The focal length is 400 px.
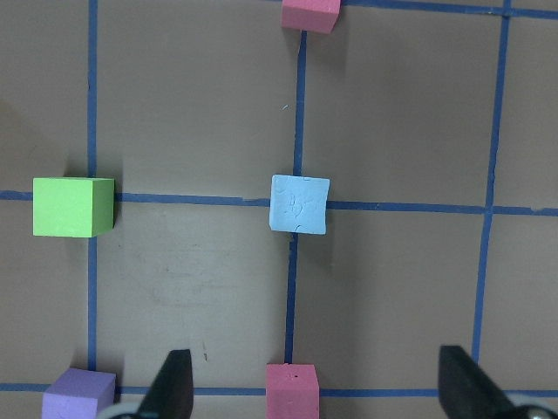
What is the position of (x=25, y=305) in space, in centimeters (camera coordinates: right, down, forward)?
(-30.8, 11.3, 48.6)

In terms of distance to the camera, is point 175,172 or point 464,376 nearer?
point 464,376

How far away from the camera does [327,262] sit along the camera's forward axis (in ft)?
1.637

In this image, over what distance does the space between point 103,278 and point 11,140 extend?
0.624 ft

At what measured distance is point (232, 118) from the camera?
477 mm

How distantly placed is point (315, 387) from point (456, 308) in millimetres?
206

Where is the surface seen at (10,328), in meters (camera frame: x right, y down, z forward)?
(-0.327, 0.142, 0.487)

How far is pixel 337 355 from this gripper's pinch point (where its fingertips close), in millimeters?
377

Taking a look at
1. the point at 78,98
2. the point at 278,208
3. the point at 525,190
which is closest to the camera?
the point at 278,208

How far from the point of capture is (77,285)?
0.486 meters

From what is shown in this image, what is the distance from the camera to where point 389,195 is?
495mm

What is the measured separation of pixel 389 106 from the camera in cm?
48.5

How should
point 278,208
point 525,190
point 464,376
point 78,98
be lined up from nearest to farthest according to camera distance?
1. point 464,376
2. point 278,208
3. point 78,98
4. point 525,190

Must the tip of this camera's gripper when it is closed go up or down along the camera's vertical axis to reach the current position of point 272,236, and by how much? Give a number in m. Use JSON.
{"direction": "up", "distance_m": 0.026}

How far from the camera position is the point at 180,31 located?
466 mm

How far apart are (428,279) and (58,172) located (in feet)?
1.527

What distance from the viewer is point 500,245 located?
50.8 centimetres

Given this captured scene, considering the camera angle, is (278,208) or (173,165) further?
(173,165)

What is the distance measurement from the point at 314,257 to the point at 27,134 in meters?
0.366

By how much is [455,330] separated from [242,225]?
11.88 inches

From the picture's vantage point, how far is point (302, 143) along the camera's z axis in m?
0.484

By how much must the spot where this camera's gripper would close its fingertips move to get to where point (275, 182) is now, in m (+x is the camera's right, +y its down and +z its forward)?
(-0.019, -0.087, 0.269)

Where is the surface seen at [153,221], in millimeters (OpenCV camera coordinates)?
(-153, 12, 484)

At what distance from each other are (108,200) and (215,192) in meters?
0.121

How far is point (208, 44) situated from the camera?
0.469 meters

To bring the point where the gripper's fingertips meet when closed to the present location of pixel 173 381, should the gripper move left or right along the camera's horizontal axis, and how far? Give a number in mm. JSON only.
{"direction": "left", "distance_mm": 45}

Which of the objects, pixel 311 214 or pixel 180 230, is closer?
pixel 311 214
